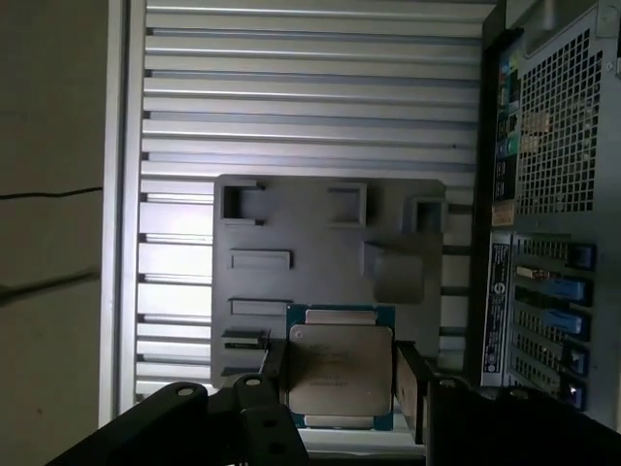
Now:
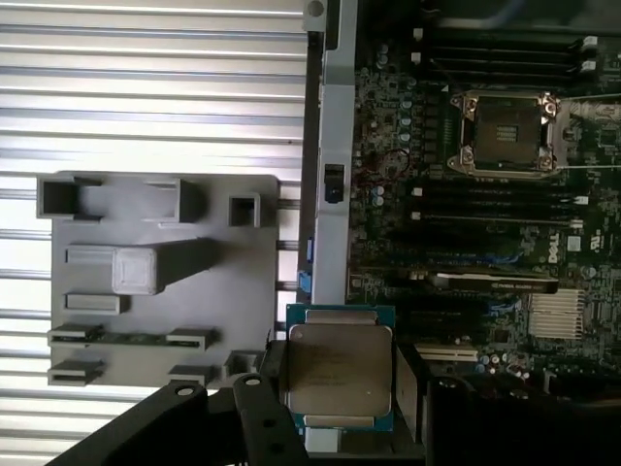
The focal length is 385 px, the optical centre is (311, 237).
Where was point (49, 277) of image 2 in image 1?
[210, 282]
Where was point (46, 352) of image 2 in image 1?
[203, 358]
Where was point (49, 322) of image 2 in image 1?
[209, 328]
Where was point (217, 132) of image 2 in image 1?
[383, 136]
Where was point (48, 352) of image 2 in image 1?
[209, 359]
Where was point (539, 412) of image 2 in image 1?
on the gripper
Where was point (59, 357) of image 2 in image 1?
[219, 364]
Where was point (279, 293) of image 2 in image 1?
[444, 298]
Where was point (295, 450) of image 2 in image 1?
on the gripper
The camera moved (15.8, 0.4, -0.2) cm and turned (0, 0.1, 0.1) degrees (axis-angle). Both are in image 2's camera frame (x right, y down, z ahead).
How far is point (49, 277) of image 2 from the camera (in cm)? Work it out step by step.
In image 1: (210, 282)
Lens distortion: small
Without the rotation = (210, 282) rotated by (0, -0.1, -0.1) degrees = (209, 282)
Shift in x = 209 - 49 = 160 px
Pixels from centre = 209 - 311 = -102 px
Depth = (focal length · move right - pixels from centre · move ahead) / shift = (385 · 15.8 - (-102) · (-0.2)) / 160 = (6083 - 20.4) / 160 = 6062.6 / 160 = 37.9 cm
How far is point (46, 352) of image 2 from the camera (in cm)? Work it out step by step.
In image 1: (203, 358)
Lens distortion: small
Without the rotation = (203, 358) rotated by (0, -0.1, -0.1) degrees = (202, 358)
Shift in x = 202 - 46 = 156 px
Pixels from centre = 202 - 311 = -109 px
Depth = (focal length · move right - pixels from centre · move ahead) / shift = (385 · 15.8 - (-109) · (-0.2)) / 156 = (6083 - 21.8) / 156 = 6061.2 / 156 = 38.9 cm
